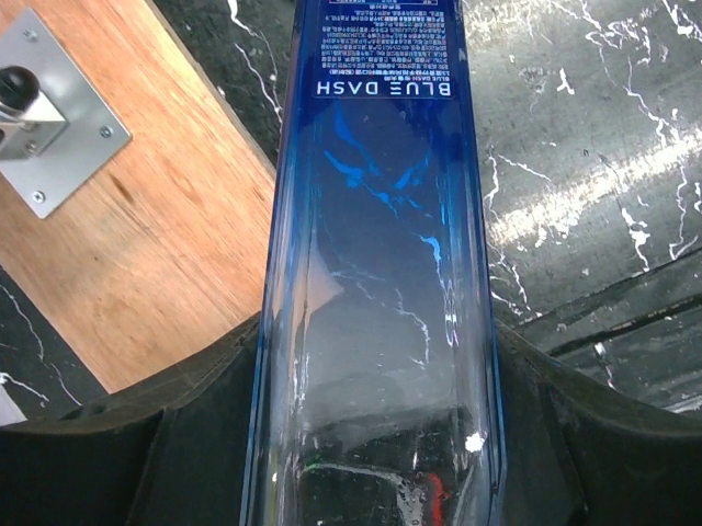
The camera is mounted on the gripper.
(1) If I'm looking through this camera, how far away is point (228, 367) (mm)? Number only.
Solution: 102
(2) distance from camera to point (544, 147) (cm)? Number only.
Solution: 28.8
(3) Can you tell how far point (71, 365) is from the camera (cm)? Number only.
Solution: 40.6
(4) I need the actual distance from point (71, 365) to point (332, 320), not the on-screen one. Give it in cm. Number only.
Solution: 37.3
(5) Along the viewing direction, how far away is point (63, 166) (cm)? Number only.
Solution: 34.1
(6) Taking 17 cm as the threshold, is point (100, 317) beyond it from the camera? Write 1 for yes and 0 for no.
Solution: 1
